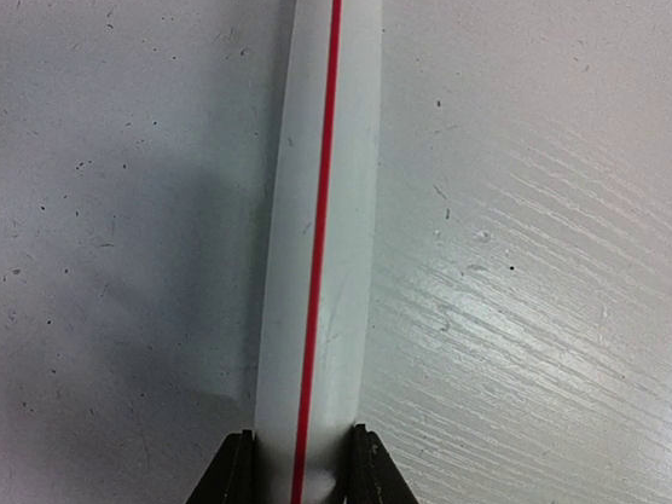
(1) need distance pixel x=195, y=347 to the red-striped pipe @ x=335, y=198
(in inches) No need to be exact.
Solution: 2 in
(2) Give me the direct distance from pixel x=128, y=15 to pixel x=90, y=310. (in inches) No need to be exact.
Solution: 4 in
(3) distance from camera to the red-striped pipe @ x=335, y=198 (inches)? No need to be exact.
Solution: 4 in
(4) From the camera, how far is pixel x=90, y=310 (inches)? No need to be exact.
Solution: 4 in
(5) depth of pixel x=195, y=347
(in inches) No need to be exact.
Solution: 4 in
(6) Find the real distance, not the image one, between pixel x=283, y=335 and the bench @ x=76, y=260. (in inches) No need to be exact.
Solution: 3 in
